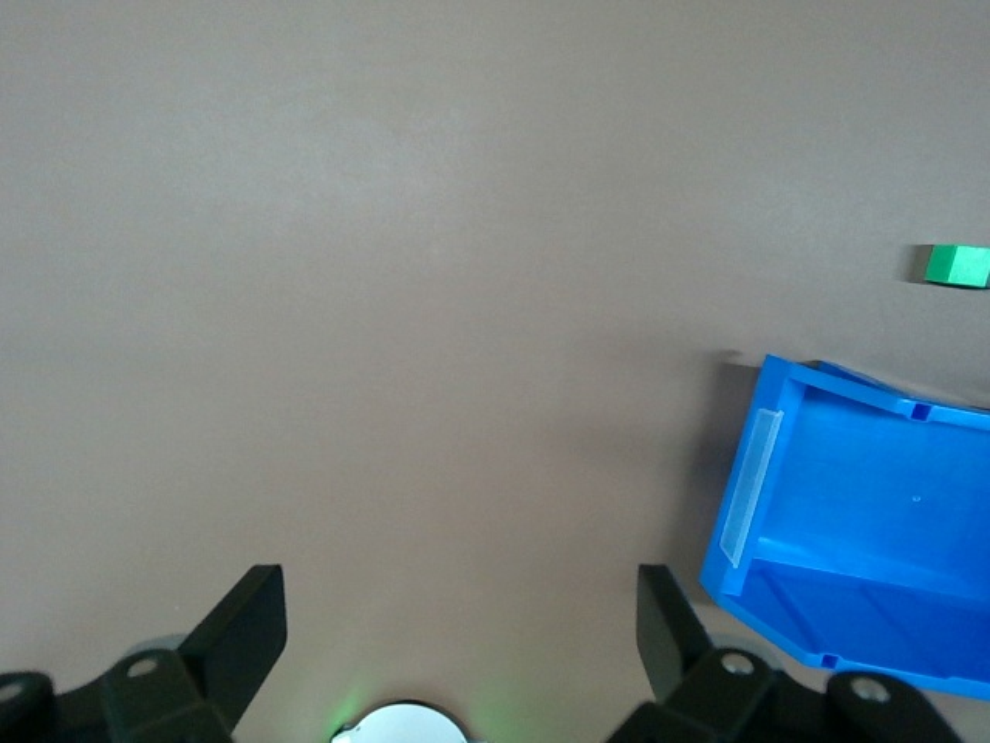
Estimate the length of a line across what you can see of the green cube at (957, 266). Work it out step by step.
Actual size ~ 3.6 cm
Opposite edges: (956, 286), (960, 245)
Size in the image = sqrt((960 - 956)**2 + (286 - 245)**2) = 41 px
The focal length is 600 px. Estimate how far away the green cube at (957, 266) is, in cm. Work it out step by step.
Distance from the camera = focal length * actual size / size in the image = 600 * 3.6 / 41 = 52.7 cm
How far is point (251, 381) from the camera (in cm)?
63.0
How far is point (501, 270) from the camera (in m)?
0.59
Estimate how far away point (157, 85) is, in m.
0.57
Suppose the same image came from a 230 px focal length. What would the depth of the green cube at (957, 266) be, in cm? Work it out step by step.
Distance from the camera = focal length * actual size / size in the image = 230 * 3.6 / 41 = 20.2 cm
